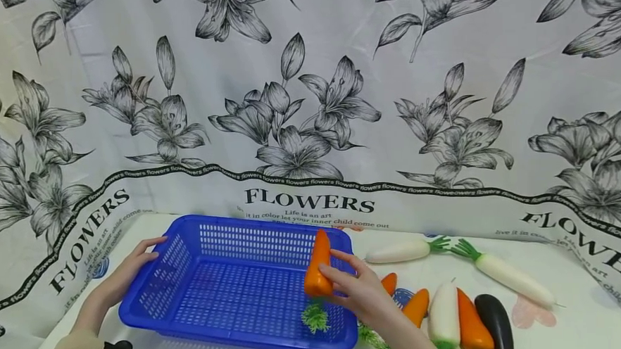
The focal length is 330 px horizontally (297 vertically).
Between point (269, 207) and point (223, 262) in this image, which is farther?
point (269, 207)

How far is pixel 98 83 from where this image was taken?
1.934ft

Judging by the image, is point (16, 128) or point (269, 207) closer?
point (16, 128)

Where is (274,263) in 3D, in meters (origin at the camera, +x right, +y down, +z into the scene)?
(-0.076, 0.207, 0.669)

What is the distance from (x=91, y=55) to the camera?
564 millimetres

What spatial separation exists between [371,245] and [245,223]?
28.8 cm

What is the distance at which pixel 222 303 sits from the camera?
0.570 m

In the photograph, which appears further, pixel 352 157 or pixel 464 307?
pixel 352 157

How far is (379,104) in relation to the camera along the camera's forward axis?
24.75 inches

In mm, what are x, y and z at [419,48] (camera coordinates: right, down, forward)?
(170, -221, 574)

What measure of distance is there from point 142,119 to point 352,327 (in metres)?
0.574

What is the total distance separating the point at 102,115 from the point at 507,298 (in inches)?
34.43

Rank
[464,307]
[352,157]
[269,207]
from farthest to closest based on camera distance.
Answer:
[269,207], [352,157], [464,307]

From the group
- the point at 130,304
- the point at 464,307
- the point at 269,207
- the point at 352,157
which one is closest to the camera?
the point at 130,304

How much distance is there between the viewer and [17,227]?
1.432 ft

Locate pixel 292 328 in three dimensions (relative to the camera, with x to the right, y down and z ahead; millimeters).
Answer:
(-31, 291, 541)

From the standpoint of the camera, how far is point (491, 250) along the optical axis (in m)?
0.764

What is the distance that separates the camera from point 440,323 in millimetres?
561

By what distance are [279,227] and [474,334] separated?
1.237 feet

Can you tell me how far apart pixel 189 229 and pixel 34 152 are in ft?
0.987

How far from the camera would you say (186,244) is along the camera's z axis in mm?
632

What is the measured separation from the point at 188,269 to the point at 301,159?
1.113ft

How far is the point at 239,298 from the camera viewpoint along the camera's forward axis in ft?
1.911
